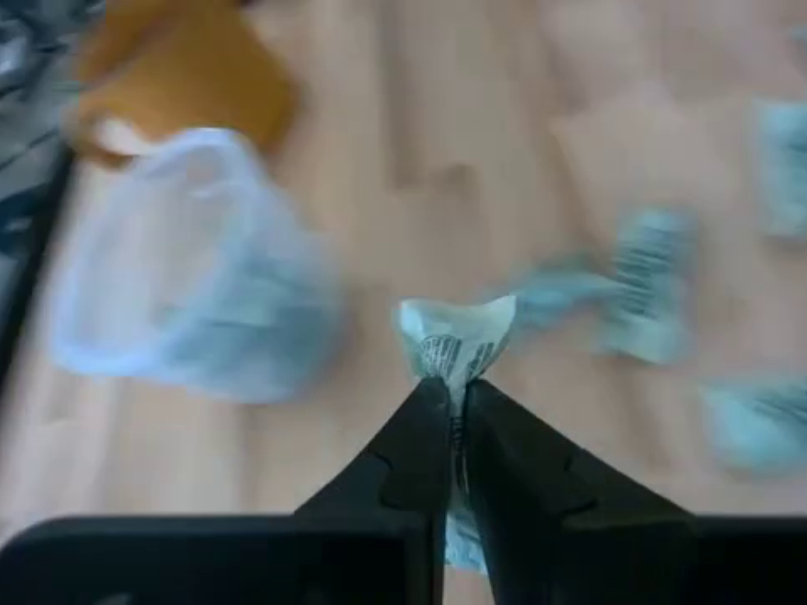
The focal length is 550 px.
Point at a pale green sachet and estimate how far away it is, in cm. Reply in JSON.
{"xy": [643, 321], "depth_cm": 18.2}
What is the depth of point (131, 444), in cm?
29.2
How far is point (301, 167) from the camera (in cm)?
32.4
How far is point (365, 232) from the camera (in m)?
0.273
